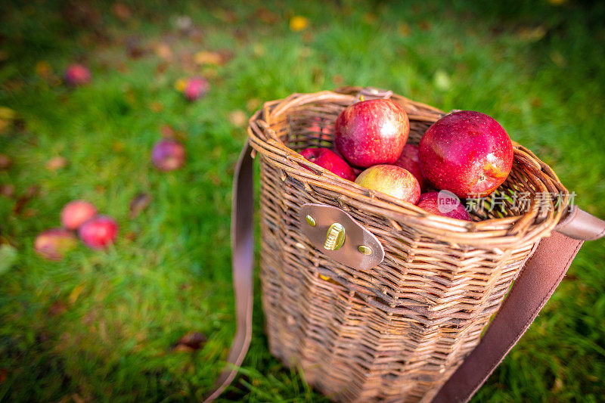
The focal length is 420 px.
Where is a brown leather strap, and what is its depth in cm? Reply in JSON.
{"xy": [240, 266], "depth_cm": 48.2}
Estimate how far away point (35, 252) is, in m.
0.584
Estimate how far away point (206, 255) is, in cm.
59.0
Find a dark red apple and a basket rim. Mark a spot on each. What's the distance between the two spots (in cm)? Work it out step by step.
Dark red apple: pixel (466, 154), depth ~ 35.1 cm
Basket rim: pixel (398, 206), depth ~ 28.3 cm
Difference across the image ~ 8.5 cm
Depth difference = 35.1 - 28.3 = 6.8 cm
Distance = sqrt(difference across the image**2 + depth difference**2) = sqrt(8.5**2 + 6.8**2) = 10.9 cm
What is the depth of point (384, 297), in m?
0.327
